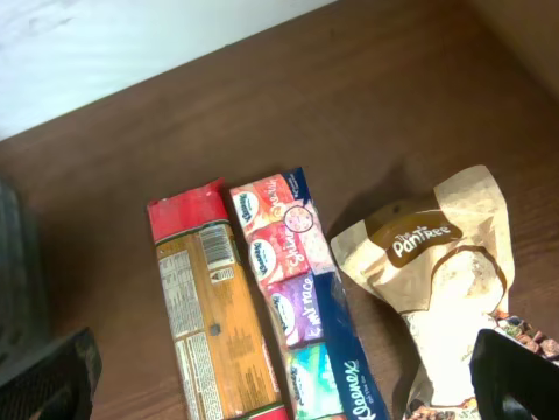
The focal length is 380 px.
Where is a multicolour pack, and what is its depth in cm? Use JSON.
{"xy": [330, 378], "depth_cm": 28.3}
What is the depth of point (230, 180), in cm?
44.4
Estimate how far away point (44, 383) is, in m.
0.075
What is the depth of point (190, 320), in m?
0.351
